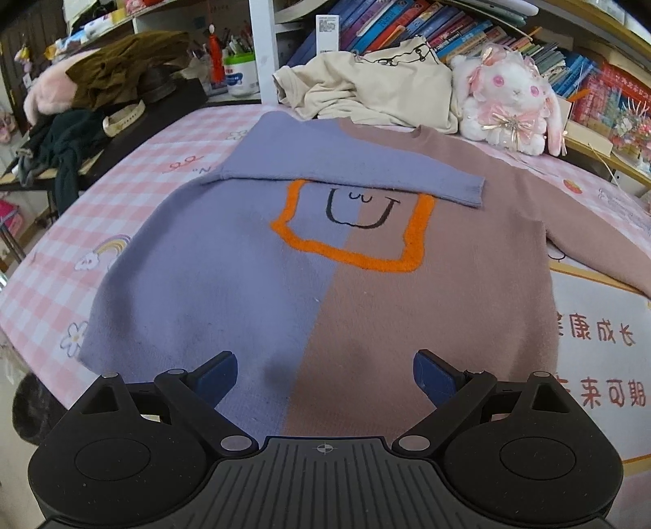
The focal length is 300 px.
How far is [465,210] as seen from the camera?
279mm

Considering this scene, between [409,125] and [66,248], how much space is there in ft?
1.752

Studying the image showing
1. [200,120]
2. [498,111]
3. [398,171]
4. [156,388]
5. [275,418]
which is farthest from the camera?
[200,120]

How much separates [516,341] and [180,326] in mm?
247

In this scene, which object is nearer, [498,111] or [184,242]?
[184,242]

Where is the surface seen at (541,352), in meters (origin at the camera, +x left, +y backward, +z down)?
(-0.159, -0.180, 0.052)

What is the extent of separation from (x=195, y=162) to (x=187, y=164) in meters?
0.014

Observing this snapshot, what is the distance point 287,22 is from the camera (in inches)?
17.29

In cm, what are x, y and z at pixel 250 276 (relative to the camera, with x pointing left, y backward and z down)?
(5.9, -23.3, -0.4)

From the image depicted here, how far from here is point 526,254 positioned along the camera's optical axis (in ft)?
0.794

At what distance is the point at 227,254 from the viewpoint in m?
0.249

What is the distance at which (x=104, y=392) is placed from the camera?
7.3 centimetres

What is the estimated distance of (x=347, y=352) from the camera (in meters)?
0.191

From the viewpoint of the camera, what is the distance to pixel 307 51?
0.485 meters

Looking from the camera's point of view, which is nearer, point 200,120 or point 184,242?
point 184,242

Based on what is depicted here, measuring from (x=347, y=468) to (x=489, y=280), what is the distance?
0.218 meters

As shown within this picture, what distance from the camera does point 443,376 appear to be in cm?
10.7

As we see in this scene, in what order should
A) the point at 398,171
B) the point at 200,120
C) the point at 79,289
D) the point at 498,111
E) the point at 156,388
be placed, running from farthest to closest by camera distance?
the point at 200,120 > the point at 498,111 > the point at 398,171 > the point at 79,289 > the point at 156,388

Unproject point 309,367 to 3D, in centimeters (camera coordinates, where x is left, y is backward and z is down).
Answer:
(1.1, -18.5, 5.4)

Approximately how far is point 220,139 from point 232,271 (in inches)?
11.98

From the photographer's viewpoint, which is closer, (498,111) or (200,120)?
(498,111)

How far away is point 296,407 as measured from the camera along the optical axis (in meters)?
0.169

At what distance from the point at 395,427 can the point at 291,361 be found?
7.7cm
